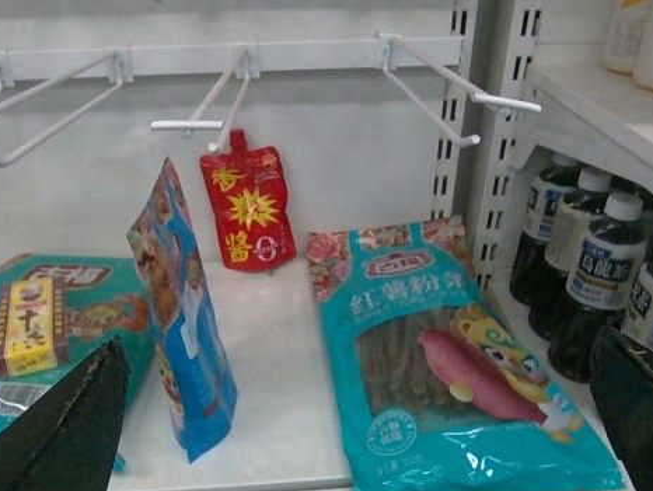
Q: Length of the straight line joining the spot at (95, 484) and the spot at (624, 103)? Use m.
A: About 0.554 meters apart.
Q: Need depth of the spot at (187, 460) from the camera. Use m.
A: 0.467 meters, roughly.
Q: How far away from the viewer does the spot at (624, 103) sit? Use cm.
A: About 51.7 centimeters.
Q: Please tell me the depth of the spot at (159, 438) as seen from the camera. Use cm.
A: The camera is 48.8 centimeters from the spot at (159, 438).
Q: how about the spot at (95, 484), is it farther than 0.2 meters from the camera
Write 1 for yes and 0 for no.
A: 0
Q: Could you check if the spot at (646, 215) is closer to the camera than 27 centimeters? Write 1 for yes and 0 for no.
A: 0
